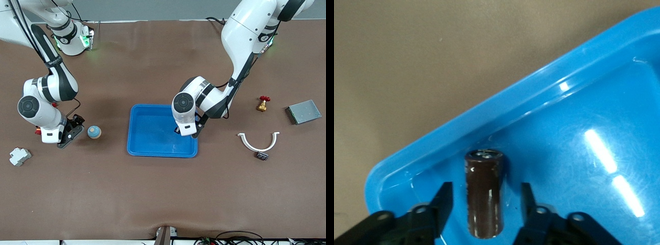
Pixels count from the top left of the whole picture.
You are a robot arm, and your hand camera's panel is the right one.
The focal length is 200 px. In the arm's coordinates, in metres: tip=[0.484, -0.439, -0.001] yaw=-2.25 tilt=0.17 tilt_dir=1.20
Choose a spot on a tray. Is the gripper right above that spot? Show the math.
Tray: at (537, 97)
Where the gripper would land: (486, 199)
Gap right in the image ≈ 0.041 m
Gap up in the image ≈ 0.083 m
Image right, in the arm's axes = (cos(yaw), sin(yaw)) = (cos(-2.25), sin(-2.25)) = (-0.628, -0.778)
Image up, in the arm's axes = (-sin(yaw), cos(yaw)) = (0.778, -0.628)
Move = gap right * image right + gap up * image up = 0.041 * (-0.628, -0.778) + 0.083 * (0.778, -0.628) = (0.039, -0.084) m
New position = tip + move = (0.484, -0.439) + (0.039, -0.084) = (0.523, -0.523) m
Length of the move = sqrt(0.039^2 + (-0.084)^2) = 0.093 m
Lined up (within 0.02 m)? 0.093 >= 0.02, so no
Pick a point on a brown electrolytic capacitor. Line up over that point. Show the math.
Brown electrolytic capacitor: at (484, 178)
Where the gripper would land: (486, 199)
Gap right in the image ≈ 0.007 m
Gap up in the image ≈ 0.031 m
Image right, in the arm's axes = (cos(yaw), sin(yaw)) = (cos(-2.25), sin(-2.25)) = (-0.628, -0.778)
Image up, in the arm's axes = (-sin(yaw), cos(yaw)) = (0.778, -0.628)
Move = gap right * image right + gap up * image up = 0.007 * (-0.628, -0.778) + 0.031 * (0.778, -0.628) = (0.020, -0.025) m
New position = tip + move = (0.484, -0.439) + (0.020, -0.025) = (0.504, -0.464) m
Length of the move = sqrt(0.020^2 + (-0.025)^2) = 0.032 m
Already lined up (within 0.02 m)? 0.032 >= 0.02, so no
